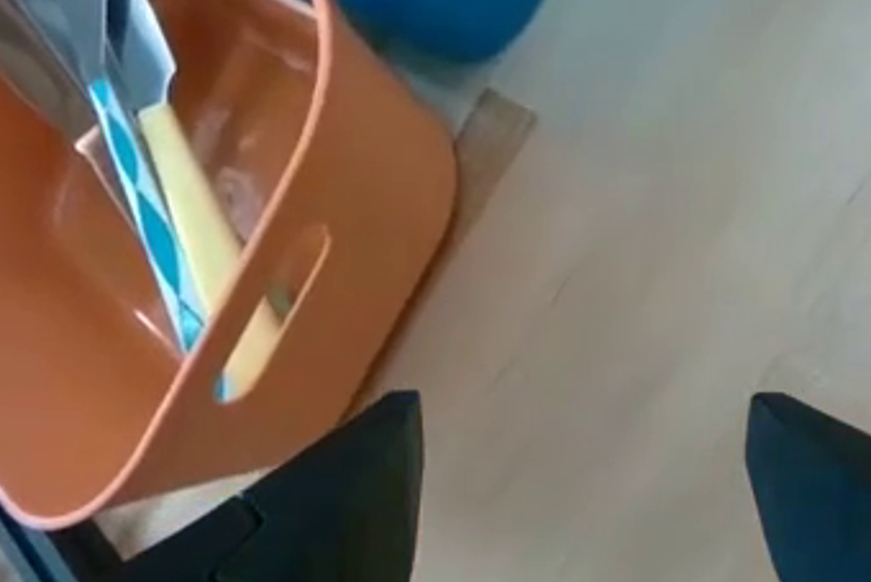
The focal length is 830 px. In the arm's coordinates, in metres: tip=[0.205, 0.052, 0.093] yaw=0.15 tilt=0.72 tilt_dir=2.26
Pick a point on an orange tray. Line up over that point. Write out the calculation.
Orange tray: at (19, 326)
Going straight down, the gripper lands at: (729, 459)
Error right in the image: about -0.221 m
Error up in the image: about 0.045 m
Image right, in the arm's axes = (cos(yaw), sin(yaw)) = (cos(0.15), sin(0.15)) = (0.989, 0.149)
Image up, in the arm's axes = (-sin(yaw), cos(yaw)) = (-0.149, 0.989)
Move = error right * image right + error up * image up = -0.221 * (0.989, 0.149) + 0.045 * (-0.149, 0.989) = (-0.225, 0.012) m
Target = tip + move = (0.205, 0.052) + (-0.225, 0.012) = (-0.020, 0.064) m
Distance to move = sqrt((-0.225)^2 + 0.012^2) = 0.225 m
Lined up before the move (within 0.02 m)? 0.225 >= 0.02, so no
